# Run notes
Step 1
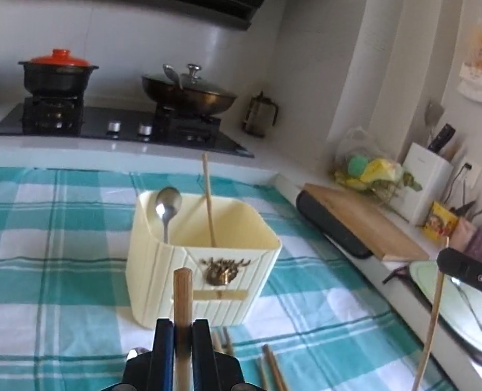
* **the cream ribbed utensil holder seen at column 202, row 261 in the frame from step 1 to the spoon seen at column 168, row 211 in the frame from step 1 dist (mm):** 111
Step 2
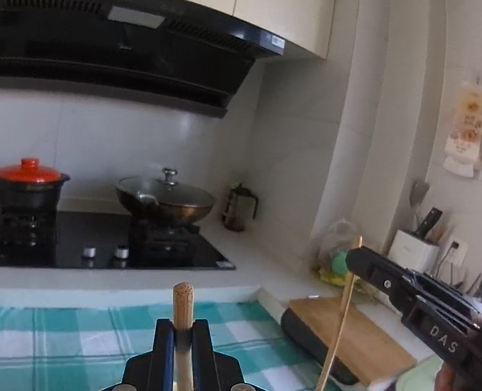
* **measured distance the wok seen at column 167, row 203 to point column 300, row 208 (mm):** 483
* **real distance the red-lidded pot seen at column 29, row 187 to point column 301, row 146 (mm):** 888
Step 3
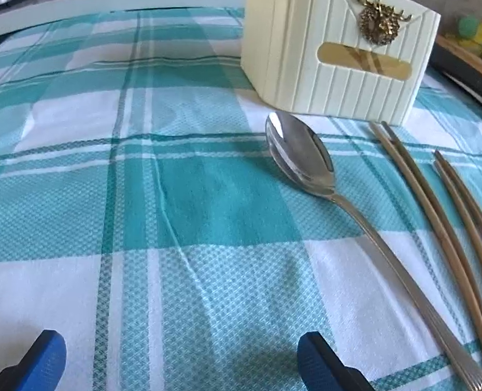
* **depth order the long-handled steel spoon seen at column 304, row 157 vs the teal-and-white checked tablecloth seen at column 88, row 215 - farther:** long-handled steel spoon
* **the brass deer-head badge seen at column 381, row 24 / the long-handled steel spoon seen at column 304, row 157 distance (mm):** 139
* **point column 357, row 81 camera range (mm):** 252
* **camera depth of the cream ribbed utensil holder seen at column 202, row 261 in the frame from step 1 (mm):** 324
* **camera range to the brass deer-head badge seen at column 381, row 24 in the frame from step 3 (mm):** 211
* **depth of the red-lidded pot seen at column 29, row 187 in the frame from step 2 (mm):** 696
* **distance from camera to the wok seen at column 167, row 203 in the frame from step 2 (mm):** 853
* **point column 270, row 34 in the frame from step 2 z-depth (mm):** 922
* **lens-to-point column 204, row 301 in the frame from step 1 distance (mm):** 357
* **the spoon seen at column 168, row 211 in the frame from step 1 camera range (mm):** 407
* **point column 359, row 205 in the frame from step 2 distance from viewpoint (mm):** 1117
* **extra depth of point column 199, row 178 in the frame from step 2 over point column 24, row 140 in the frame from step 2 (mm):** 404
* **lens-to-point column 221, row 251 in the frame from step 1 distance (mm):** 329
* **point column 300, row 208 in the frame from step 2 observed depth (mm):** 1111
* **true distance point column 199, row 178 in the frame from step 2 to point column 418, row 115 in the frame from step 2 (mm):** 895
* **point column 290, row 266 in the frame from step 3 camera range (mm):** 147
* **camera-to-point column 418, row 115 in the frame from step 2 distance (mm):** 938
